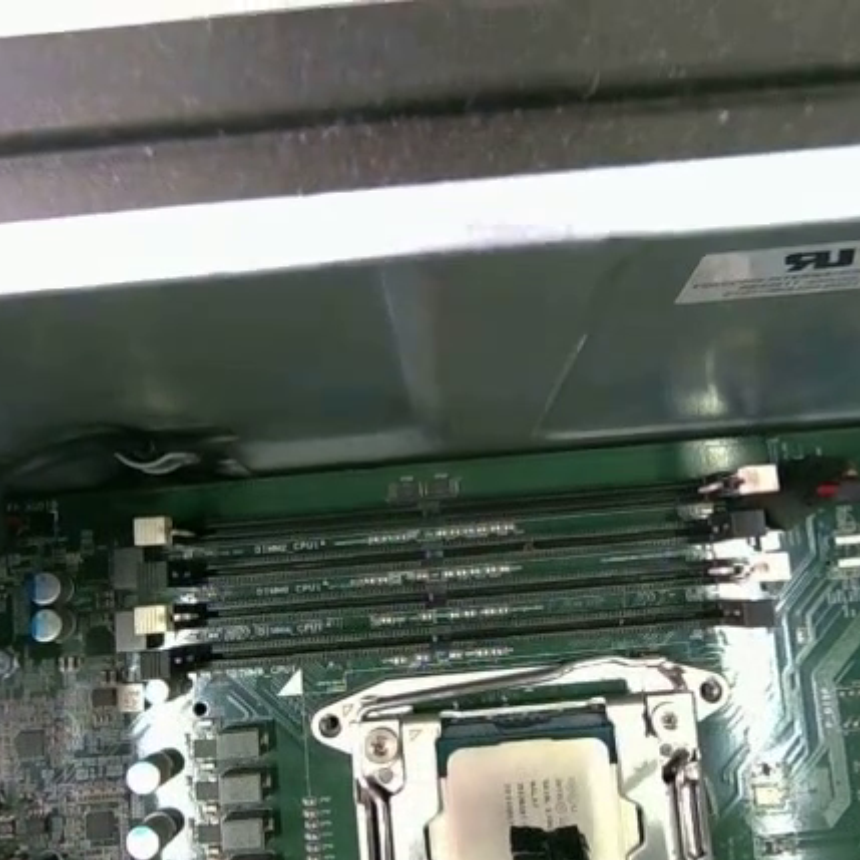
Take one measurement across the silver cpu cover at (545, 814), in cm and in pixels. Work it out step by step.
Real size ~ 8.2 cm
Opposite edges: (360, 833), (705, 799)
Size in the image = sqrt((705 - 360)**2 + (833 - 799)**2) = 347 px
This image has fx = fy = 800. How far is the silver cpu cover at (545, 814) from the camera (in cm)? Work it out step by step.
Depth = focal length * real size / size in the image = 800 * 8.2 / 347 = 18.9 cm
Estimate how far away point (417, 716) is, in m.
0.190
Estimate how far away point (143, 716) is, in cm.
19.6
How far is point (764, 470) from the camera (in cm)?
18.4
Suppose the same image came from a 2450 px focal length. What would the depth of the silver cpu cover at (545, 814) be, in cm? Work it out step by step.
Depth = focal length * real size / size in the image = 2450 * 8.2 / 347 = 57.9 cm
